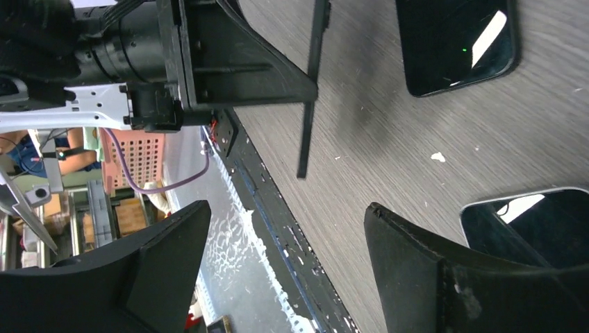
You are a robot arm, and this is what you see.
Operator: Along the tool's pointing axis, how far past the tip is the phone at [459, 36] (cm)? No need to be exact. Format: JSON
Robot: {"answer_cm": 10}
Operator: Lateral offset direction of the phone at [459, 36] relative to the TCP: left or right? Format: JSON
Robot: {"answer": "right"}
